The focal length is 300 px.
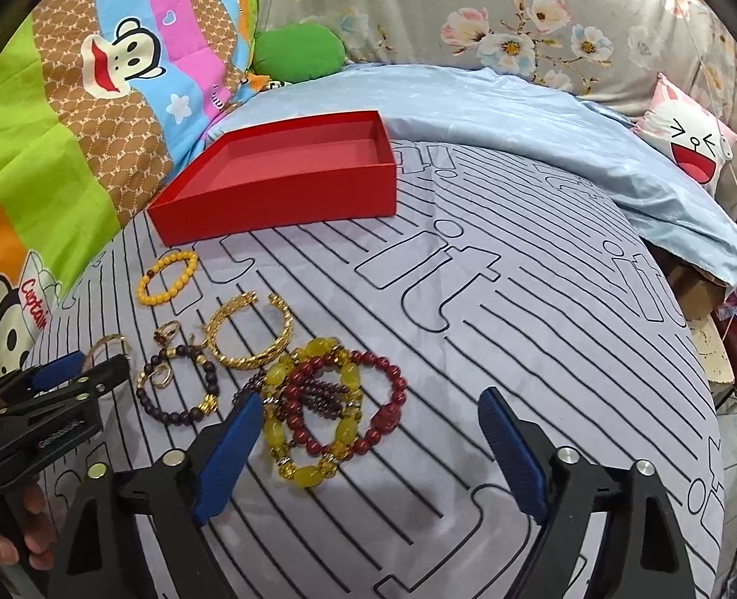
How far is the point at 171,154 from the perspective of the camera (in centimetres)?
39.4

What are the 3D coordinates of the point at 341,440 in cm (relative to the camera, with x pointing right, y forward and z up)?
(-1.2, 12.9, -6.4)

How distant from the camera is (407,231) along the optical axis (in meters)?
0.246

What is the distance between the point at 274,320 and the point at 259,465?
0.305ft

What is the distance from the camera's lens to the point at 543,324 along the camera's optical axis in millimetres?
174

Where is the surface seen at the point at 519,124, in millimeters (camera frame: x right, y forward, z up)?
(254, 411, 300)

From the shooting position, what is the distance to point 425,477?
0.122 metres

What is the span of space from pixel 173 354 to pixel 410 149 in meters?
0.373

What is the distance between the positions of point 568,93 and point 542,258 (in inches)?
44.92

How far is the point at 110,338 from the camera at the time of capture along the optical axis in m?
0.187

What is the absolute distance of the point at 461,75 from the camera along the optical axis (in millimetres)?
779

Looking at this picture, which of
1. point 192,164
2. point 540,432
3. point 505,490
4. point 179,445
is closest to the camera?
point 540,432

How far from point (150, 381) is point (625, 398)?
310 millimetres

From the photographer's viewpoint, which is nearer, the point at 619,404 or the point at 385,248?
the point at 619,404

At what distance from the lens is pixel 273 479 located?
0.124 m

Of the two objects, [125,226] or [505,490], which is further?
[125,226]

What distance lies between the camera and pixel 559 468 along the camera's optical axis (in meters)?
0.060

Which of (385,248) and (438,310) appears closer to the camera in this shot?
(438,310)

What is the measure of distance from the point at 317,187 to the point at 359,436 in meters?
0.189

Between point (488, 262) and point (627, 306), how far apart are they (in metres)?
0.126

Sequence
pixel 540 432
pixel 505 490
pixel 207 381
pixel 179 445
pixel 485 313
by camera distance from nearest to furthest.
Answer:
pixel 540 432, pixel 505 490, pixel 179 445, pixel 207 381, pixel 485 313

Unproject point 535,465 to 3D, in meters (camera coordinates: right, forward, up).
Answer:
(0.044, 0.063, -0.043)

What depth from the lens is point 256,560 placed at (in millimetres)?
95
